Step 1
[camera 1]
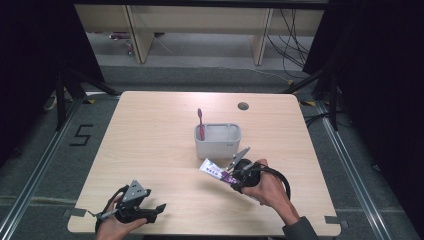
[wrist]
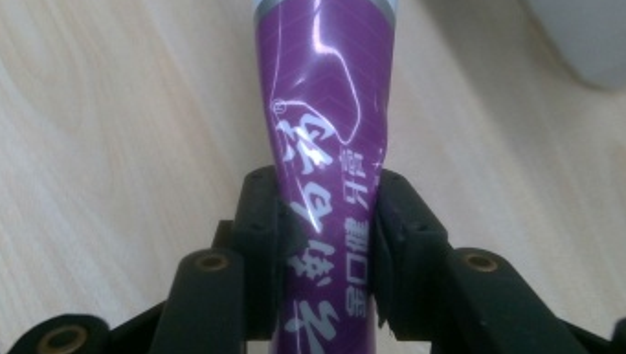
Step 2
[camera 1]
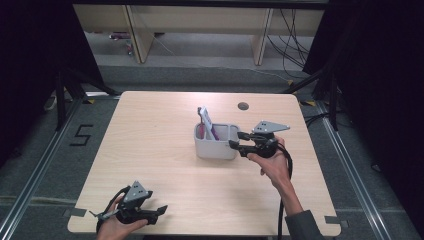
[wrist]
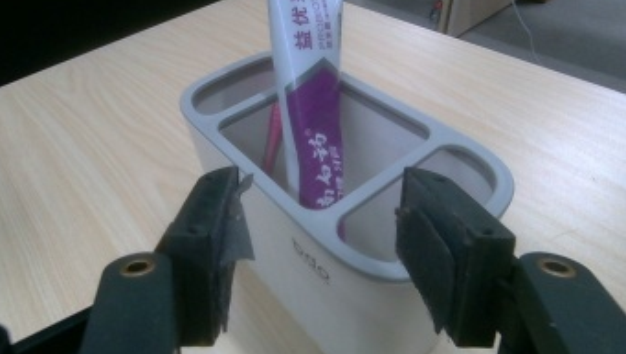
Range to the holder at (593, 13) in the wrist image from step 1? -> About 14.3 cm.
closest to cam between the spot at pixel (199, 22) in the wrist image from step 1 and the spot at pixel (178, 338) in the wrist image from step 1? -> The spot at pixel (178, 338) in the wrist image from step 1.
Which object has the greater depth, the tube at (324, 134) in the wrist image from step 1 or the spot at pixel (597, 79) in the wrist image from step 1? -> The spot at pixel (597, 79) in the wrist image from step 1.
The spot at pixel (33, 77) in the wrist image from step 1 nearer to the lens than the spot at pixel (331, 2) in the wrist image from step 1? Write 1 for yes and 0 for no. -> 0
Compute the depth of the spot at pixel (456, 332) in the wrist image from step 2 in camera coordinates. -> About 7.7 cm.
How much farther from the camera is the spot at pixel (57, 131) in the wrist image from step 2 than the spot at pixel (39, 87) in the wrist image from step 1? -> 20.6 cm.
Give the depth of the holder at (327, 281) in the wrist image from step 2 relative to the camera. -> About 14.5 cm.
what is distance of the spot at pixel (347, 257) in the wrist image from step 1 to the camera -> About 8.4 cm.
